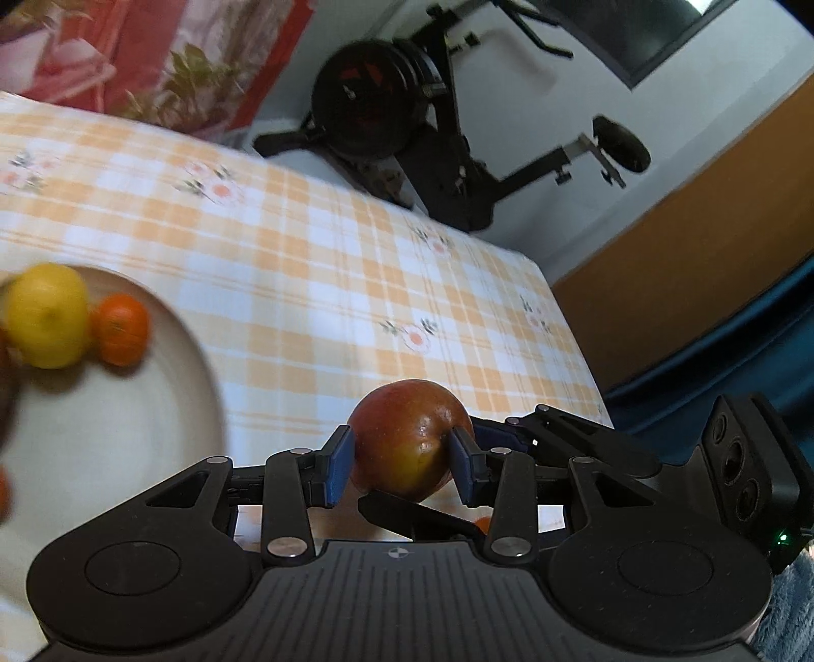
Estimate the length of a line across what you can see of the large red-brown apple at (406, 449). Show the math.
True size ≈ 5.2 cm
Endpoints: (398, 496), (420, 379)
Apparent size = √((420 - 398)² + (496 - 379)²) = 119 px
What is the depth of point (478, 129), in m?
1.254
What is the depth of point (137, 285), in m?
0.187
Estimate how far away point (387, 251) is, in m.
0.400
